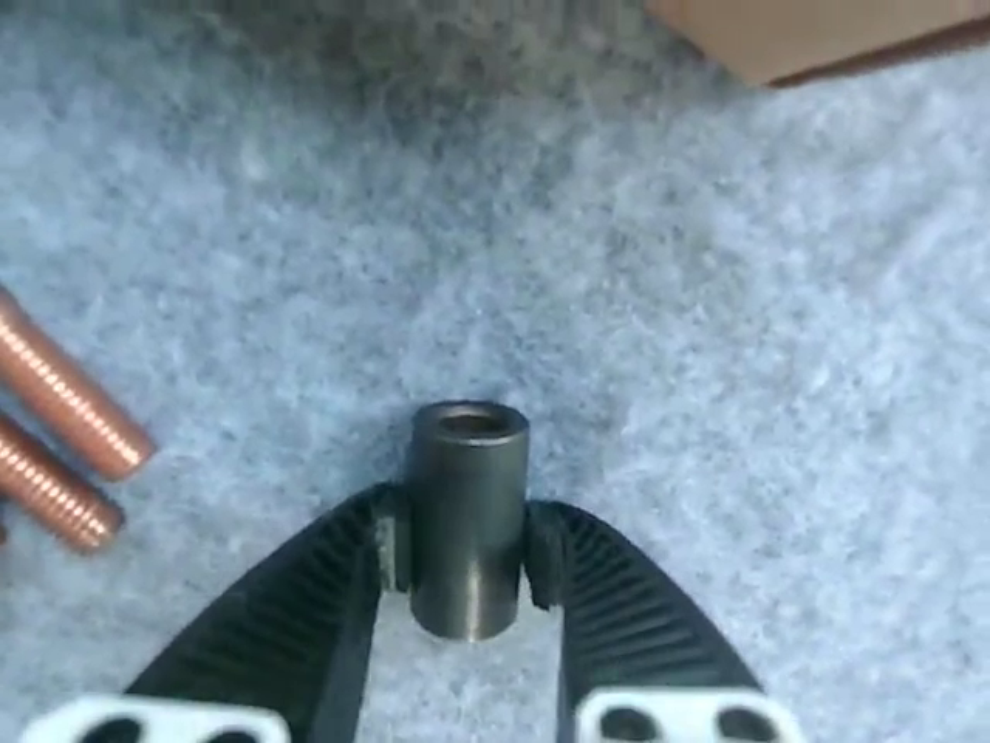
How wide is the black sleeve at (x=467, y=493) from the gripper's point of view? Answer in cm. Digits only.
1.8

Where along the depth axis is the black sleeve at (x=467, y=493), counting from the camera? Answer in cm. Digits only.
10.3

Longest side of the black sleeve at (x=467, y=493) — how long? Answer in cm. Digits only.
3.8

